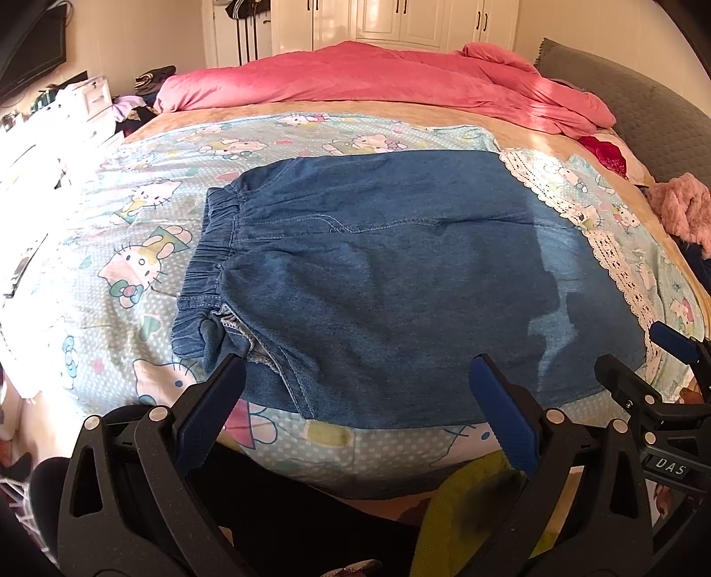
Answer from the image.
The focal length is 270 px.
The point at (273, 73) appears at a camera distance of 59.2 centimeters.
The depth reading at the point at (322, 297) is 18.5 centimeters.
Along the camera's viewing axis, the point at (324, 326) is 17.4 centimeters out.
